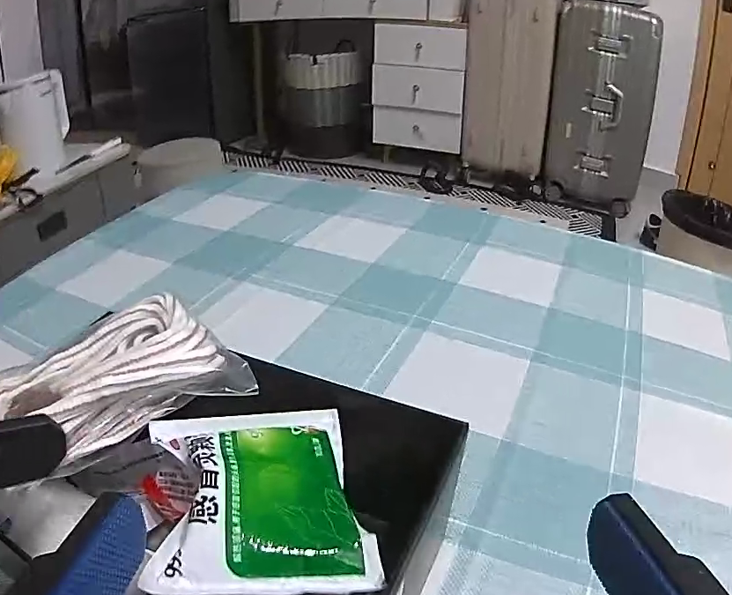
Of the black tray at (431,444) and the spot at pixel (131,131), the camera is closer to the black tray at (431,444).
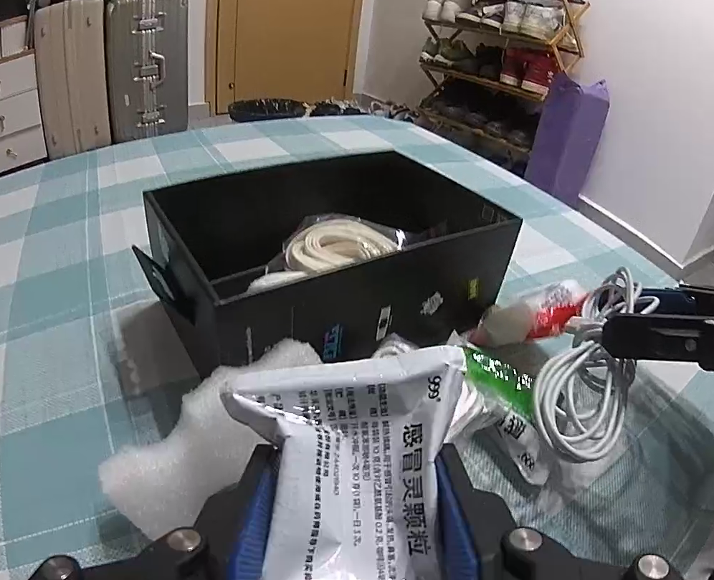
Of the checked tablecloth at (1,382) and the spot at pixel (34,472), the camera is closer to the spot at pixel (34,472).
